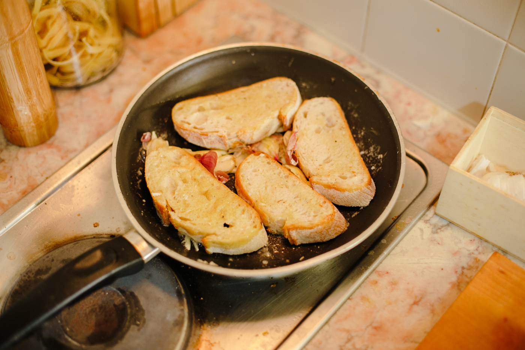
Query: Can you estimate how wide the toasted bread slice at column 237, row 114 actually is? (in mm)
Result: 57
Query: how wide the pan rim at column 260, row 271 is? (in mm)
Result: 247
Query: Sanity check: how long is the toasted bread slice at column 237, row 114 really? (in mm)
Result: 134
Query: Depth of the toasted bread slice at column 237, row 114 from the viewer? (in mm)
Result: 680
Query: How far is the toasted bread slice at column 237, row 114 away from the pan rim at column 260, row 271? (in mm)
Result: 191
